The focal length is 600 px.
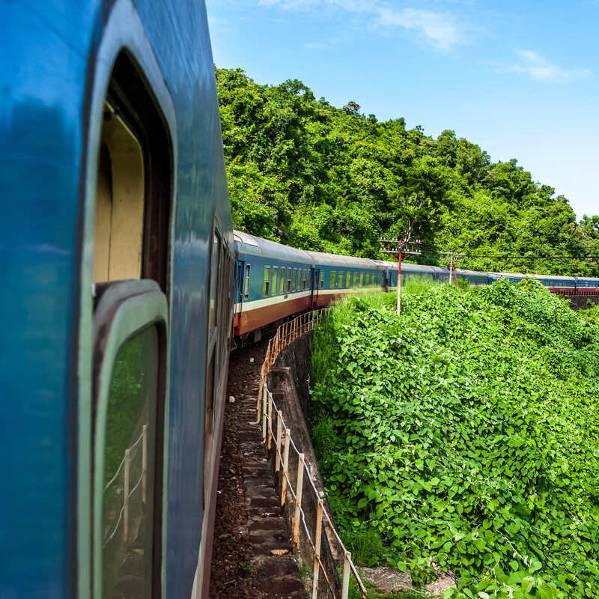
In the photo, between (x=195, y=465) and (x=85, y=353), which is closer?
(x=85, y=353)

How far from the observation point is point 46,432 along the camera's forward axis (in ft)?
1.81

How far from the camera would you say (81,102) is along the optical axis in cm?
59

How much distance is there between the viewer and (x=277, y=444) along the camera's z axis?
7.33 metres

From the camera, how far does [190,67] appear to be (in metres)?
1.55

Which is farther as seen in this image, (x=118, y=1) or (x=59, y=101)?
(x=118, y=1)

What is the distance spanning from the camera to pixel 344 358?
45.1 feet

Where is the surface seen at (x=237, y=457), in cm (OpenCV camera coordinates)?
(-83, 211, 808)

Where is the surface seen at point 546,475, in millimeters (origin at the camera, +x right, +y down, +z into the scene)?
(4929, 3508, 12062)

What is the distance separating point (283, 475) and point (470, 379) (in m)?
8.64

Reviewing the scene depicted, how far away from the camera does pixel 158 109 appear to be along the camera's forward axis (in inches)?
40.9

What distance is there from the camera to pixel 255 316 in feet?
46.1

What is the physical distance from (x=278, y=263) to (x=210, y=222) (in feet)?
45.3

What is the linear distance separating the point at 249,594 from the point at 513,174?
255 feet

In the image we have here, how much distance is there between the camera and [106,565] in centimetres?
83

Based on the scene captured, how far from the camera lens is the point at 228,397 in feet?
35.6

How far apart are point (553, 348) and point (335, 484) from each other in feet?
54.4

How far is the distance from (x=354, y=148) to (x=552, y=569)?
41.5 meters

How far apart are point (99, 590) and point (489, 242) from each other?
58.3 m

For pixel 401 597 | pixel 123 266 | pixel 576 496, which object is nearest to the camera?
pixel 123 266

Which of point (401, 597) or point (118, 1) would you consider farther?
point (401, 597)

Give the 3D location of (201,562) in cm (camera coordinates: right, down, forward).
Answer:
(-51, 137, 314)

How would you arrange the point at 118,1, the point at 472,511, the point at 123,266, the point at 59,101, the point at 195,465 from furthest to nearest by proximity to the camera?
the point at 472,511 → the point at 195,465 → the point at 123,266 → the point at 118,1 → the point at 59,101
